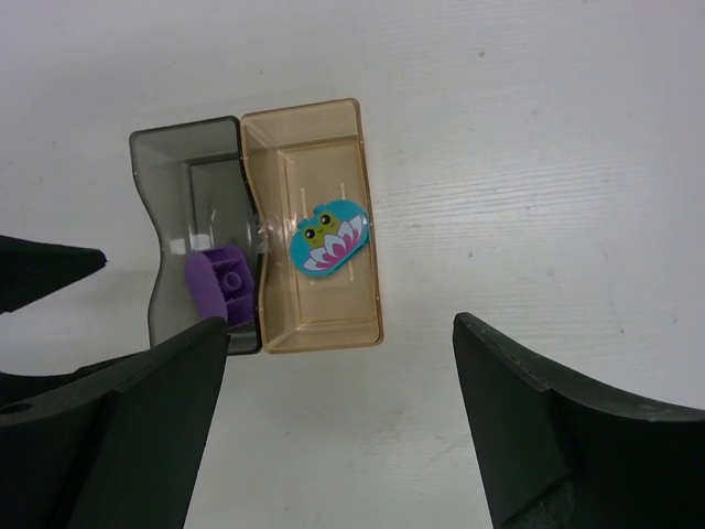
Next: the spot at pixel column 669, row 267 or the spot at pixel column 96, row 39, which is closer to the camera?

The spot at pixel column 669, row 267.

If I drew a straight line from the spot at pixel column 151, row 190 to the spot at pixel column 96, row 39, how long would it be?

0.165 m.

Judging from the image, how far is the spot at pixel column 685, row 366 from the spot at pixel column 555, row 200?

0.154 m.

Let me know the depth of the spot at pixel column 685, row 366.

0.315 m.

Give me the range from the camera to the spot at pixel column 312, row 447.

0.348 m.

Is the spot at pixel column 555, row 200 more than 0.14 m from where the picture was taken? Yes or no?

Yes.

